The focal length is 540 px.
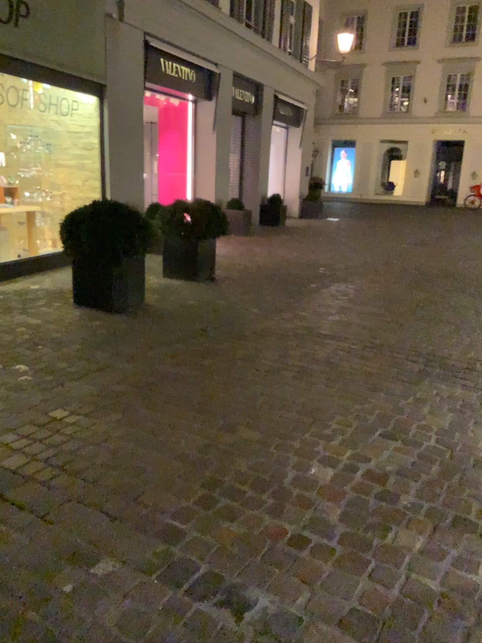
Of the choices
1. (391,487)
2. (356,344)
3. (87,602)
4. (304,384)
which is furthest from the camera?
(356,344)

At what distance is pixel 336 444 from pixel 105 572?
133cm

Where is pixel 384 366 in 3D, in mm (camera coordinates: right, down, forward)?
(1031, 374, 3836)

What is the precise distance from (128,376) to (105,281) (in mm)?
1584

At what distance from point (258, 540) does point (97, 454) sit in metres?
0.96

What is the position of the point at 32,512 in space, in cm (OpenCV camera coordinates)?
(-83, 79, 215)

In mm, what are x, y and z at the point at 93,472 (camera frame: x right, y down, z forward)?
(-669, 717, 2438)

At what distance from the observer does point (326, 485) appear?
239cm

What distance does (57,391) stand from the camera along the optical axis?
3301 mm

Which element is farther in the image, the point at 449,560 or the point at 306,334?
the point at 306,334

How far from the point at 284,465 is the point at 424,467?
2.21 feet

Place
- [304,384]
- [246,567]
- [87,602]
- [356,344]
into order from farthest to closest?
[356,344] > [304,384] > [246,567] > [87,602]

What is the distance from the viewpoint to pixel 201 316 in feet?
16.3

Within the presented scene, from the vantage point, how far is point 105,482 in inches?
92.9

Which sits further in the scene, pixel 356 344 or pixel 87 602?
pixel 356 344

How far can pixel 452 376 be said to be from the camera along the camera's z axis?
3.68m

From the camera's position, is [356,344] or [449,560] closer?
[449,560]

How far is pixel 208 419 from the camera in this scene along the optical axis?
9.76 ft

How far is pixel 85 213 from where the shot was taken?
4938 millimetres

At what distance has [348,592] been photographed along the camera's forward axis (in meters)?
1.80

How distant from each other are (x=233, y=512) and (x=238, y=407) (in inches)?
39.4

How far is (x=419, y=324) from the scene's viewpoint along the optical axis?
191 inches

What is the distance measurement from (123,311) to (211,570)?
3.37 meters
